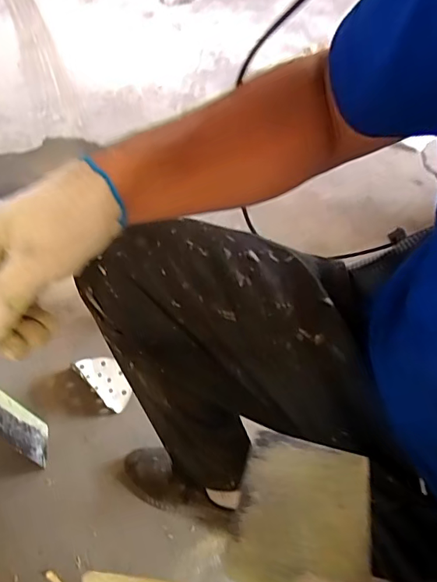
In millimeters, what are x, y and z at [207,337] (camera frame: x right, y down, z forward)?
(-16, 53, 476)

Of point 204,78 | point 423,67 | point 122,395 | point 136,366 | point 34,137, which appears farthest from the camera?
point 204,78

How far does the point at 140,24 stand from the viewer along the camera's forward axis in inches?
79.33

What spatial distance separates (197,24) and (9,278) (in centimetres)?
201.9

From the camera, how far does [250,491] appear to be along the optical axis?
0.278 m

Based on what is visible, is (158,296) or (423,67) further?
(158,296)

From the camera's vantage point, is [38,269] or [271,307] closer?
[38,269]

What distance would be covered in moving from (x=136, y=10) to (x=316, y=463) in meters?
2.196

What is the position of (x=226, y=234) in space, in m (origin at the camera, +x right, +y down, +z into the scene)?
(0.000, -0.050, 0.513)

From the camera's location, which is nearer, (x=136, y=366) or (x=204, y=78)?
(x=136, y=366)

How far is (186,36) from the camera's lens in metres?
1.965

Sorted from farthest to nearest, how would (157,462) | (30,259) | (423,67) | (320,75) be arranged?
(157,462), (320,75), (423,67), (30,259)

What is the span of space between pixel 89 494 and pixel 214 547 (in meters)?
0.222

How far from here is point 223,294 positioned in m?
0.478

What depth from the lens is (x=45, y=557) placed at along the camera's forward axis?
611 millimetres

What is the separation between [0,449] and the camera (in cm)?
72.5

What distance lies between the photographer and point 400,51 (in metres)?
0.329

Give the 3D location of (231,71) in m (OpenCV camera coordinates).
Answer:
(0.002, -0.692, 1.758)

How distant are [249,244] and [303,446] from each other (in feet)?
0.806

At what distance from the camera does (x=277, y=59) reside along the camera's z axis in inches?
75.00

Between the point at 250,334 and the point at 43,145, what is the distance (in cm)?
118.6

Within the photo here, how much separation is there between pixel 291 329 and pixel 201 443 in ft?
0.729

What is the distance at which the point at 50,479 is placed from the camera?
69.7 cm
